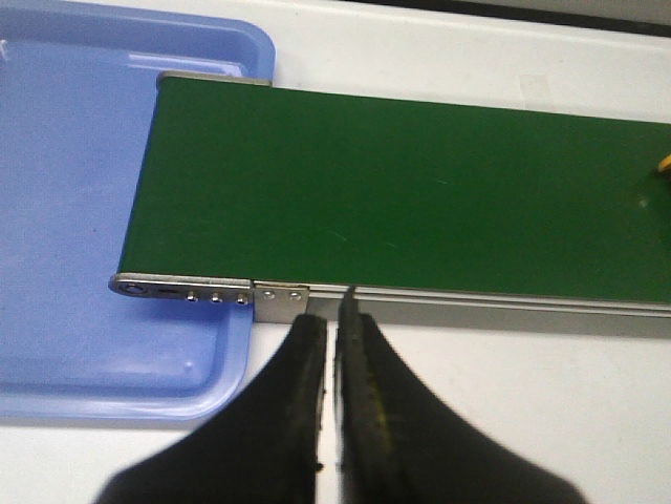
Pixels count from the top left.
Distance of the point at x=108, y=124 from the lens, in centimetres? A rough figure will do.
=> 41 centimetres
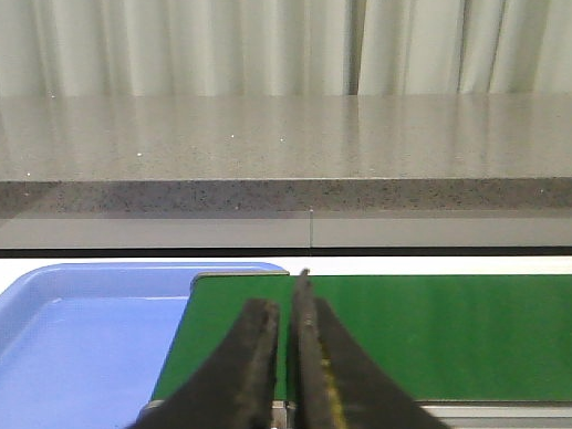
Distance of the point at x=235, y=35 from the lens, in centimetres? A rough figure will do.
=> 113 centimetres
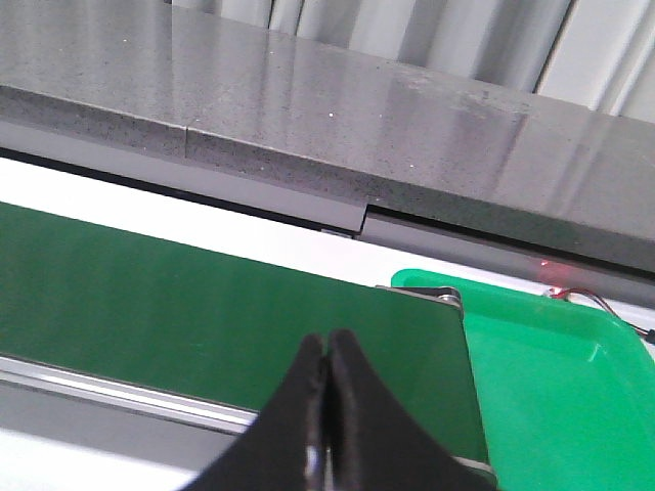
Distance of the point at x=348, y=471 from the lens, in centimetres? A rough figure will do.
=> 7 centimetres
